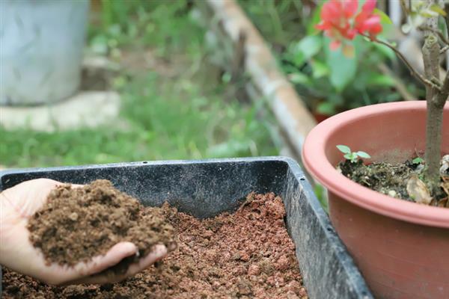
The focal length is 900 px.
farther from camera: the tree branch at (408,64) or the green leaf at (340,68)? The green leaf
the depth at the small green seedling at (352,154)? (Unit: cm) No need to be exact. Approx. 79 cm
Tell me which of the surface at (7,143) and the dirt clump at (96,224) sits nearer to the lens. The dirt clump at (96,224)
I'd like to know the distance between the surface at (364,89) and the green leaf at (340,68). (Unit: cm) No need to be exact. Approx. 12 cm
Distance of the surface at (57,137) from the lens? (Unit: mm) Approx. 1573 mm
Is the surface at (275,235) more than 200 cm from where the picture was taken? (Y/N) N
